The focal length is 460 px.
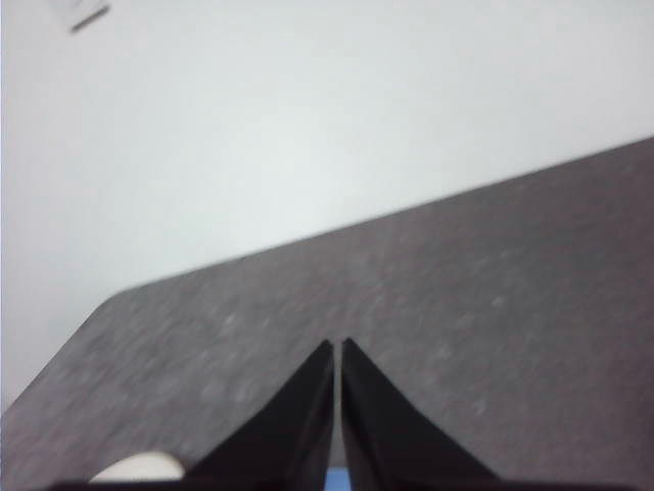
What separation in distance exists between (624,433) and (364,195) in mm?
516

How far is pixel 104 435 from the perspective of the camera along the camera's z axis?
620 millimetres

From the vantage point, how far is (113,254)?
991 millimetres

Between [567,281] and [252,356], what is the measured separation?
39.7 cm

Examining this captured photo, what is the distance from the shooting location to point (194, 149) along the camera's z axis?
2.653 ft

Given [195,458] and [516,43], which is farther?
[516,43]

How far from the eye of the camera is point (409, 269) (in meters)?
0.63

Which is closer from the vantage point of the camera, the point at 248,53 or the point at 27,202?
the point at 248,53

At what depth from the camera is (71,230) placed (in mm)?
981

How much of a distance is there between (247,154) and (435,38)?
0.35 m

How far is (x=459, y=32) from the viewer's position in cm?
61.5

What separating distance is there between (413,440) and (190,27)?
29.64 inches

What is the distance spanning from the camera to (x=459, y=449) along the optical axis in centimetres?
7.4

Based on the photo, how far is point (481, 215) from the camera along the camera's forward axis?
0.67m

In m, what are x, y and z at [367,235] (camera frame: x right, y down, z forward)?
(0.053, -0.014, 0.758)

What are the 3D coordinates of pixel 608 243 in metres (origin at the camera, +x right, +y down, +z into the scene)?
(0.303, 0.000, 0.513)

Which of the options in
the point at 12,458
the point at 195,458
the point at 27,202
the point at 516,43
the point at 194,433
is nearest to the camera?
the point at 195,458

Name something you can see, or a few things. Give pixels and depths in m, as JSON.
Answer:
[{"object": "white plate", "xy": [138, 470], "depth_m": 0.505}]
